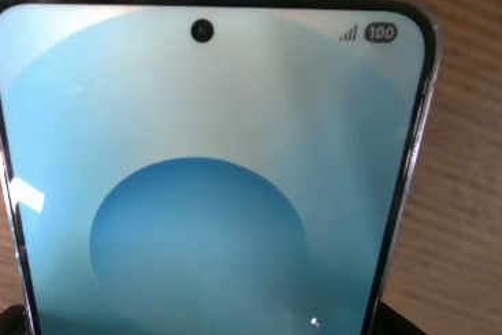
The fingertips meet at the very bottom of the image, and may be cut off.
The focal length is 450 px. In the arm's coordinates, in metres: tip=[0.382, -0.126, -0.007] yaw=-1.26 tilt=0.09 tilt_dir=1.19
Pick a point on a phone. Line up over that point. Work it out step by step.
Phone: pixel (207, 114)
Where the gripper would land: (193, 329)
Offset right in the image: about 0.002 m
Offset up in the image: about 0.049 m
Image right, in the arm's axes = (cos(yaw), sin(yaw)) = (cos(-1.26), sin(-1.26)) = (0.306, -0.952)
Image up, in the arm's axes = (-sin(yaw), cos(yaw)) = (0.952, 0.306)
Move = offset right * image right + offset up * image up = 0.002 * (0.306, -0.952) + 0.049 * (0.952, 0.306) = (0.047, 0.013) m
Target = tip + move = (0.382, -0.126) + (0.047, 0.013) = (0.429, -0.113) m
Distance to move = sqrt(0.047^2 + 0.013^2) = 0.049 m
Lined up before the move (within 0.02 m)? 0.049 >= 0.02, so no
